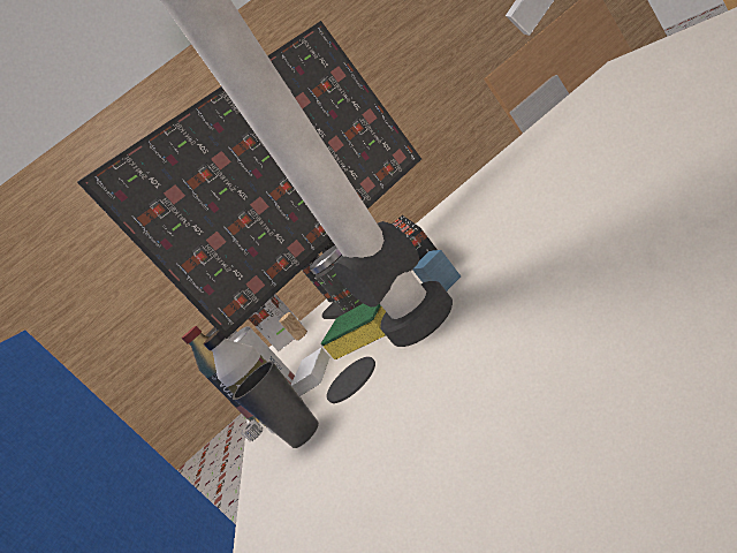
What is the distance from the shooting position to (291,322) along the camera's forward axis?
3.373ft

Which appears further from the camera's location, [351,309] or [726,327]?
[351,309]

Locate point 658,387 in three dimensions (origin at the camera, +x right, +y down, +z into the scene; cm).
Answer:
(19.8, 7.6, 33.0)

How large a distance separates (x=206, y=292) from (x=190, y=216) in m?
0.140

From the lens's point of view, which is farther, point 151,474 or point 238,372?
point 151,474

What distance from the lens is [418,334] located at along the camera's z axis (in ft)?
2.067

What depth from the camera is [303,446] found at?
61.6cm

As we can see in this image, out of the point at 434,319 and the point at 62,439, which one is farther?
the point at 62,439

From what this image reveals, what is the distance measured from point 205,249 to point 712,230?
74.9cm

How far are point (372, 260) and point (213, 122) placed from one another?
19.26 inches

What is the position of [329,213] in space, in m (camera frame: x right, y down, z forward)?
(-0.047, -0.076, 0.587)

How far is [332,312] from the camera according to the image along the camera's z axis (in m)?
1.002

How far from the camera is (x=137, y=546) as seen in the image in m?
0.889

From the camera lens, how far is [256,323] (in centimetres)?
105.5

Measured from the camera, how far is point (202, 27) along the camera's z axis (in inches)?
19.23

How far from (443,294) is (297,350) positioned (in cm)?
43.3

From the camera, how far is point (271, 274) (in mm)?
926
